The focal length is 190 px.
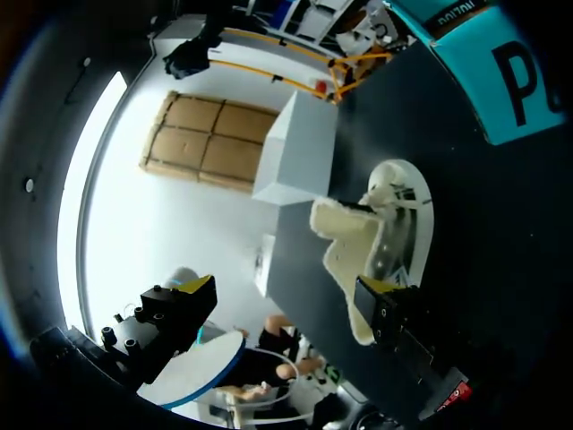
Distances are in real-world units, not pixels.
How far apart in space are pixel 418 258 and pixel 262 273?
1312 millimetres

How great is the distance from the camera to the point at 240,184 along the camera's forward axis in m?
1.480

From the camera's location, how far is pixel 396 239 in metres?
0.179

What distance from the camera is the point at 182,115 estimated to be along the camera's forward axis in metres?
1.357

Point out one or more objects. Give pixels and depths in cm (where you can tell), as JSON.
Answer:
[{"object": "shoebox", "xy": [483, 64]}, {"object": "shoe", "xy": [397, 202], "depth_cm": 18.6}, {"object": "insole", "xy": [350, 237], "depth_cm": 23.7}]

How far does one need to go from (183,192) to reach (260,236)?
2.554 ft

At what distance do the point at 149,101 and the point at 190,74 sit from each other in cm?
75.3

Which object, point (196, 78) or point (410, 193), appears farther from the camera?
point (196, 78)

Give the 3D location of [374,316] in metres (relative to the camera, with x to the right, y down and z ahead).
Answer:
(0.045, 0.053, 0.079)

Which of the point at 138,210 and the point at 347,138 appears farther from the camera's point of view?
the point at 138,210

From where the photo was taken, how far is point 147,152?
1.250m

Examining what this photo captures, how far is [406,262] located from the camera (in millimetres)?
180

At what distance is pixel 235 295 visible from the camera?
1542 millimetres

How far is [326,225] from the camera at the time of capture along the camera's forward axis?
0.231 meters

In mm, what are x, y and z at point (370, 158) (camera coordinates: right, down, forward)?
(167, -110, 344)

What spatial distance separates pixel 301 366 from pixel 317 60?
9.602 ft

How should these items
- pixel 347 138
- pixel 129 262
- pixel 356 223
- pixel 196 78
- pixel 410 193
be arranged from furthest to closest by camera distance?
pixel 196 78 → pixel 129 262 → pixel 347 138 → pixel 356 223 → pixel 410 193

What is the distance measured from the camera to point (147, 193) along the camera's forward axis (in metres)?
1.344
